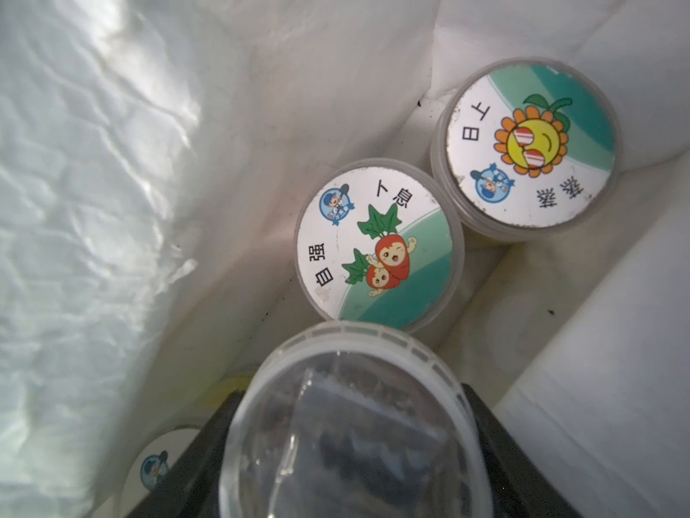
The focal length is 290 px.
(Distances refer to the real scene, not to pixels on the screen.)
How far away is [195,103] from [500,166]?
12.2 cm

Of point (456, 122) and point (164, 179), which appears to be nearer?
point (164, 179)

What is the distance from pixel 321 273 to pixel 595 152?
0.126m

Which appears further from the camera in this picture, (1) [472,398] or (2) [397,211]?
(2) [397,211]

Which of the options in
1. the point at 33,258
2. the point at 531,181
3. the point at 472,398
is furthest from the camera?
the point at 531,181

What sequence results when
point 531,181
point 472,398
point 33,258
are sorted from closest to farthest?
point 33,258, point 472,398, point 531,181

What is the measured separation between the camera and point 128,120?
4.7cm

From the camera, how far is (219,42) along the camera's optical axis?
5.5cm

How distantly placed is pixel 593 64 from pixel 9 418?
0.210 m

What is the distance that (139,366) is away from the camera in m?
0.068

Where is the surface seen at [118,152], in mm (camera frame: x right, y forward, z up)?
(-39, 48, 17)

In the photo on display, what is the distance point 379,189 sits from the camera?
13.1 centimetres

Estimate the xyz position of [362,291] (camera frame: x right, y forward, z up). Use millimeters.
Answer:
(7, 130, -13)

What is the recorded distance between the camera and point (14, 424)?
0.174ft

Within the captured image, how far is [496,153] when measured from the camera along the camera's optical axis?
0.421ft

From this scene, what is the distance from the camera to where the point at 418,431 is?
0.071 metres

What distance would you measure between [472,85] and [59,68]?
0.142 m

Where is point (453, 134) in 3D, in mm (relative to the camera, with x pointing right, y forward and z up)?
(48, 130, 52)

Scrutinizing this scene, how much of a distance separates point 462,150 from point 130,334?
13.4cm

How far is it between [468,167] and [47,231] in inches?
5.40

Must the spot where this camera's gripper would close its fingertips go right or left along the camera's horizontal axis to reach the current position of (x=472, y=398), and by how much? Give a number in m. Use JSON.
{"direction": "right", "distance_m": 0.033}

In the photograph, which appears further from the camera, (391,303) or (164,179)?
(391,303)

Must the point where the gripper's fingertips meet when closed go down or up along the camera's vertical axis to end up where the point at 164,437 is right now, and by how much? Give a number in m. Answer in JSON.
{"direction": "down", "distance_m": 0.035}

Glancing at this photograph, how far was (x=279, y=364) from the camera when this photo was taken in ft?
0.247

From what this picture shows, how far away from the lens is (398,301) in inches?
5.05

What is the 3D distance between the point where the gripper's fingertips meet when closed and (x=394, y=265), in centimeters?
6.0

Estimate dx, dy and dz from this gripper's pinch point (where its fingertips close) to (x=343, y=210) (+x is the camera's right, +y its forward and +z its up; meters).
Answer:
(-0.002, 0.037, 0.069)
